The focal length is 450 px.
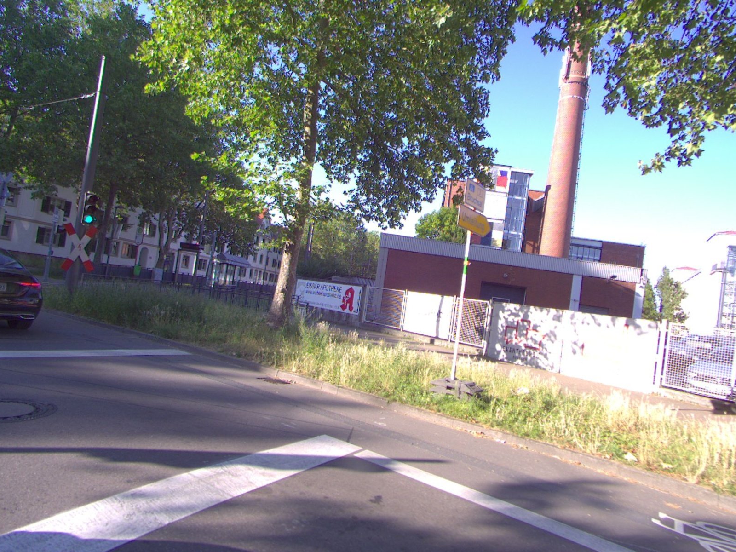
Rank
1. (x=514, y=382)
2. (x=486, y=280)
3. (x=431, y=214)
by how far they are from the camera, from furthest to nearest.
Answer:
(x=431, y=214) > (x=486, y=280) > (x=514, y=382)

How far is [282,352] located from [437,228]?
1682 inches

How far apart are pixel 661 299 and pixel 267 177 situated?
159 ft

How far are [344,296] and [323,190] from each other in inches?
393

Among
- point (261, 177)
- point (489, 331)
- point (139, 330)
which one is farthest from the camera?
point (489, 331)

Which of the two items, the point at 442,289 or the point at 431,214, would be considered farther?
the point at 431,214

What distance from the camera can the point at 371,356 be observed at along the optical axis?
939 cm

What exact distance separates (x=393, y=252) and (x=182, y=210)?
1324 inches

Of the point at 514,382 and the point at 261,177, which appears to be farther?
the point at 261,177

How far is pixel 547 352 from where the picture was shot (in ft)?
42.9

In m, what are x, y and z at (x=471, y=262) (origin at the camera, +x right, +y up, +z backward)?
(5.97, 0.75, -25.73)

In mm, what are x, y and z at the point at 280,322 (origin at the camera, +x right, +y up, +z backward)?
(-2313, -1192, -12318)

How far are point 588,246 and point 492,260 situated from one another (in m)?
38.4

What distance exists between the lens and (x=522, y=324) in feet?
45.4

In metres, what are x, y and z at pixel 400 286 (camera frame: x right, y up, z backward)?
(1.91, -0.60, -26.13)

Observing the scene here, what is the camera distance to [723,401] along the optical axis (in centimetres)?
969

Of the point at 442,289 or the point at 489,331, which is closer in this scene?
the point at 489,331

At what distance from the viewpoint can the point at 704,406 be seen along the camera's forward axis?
32.0 ft

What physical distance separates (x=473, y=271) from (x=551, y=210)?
29.5m

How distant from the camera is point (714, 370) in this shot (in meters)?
9.84

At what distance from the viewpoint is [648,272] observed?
969 inches

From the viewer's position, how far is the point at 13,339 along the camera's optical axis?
25.8 ft

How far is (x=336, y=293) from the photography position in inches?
854
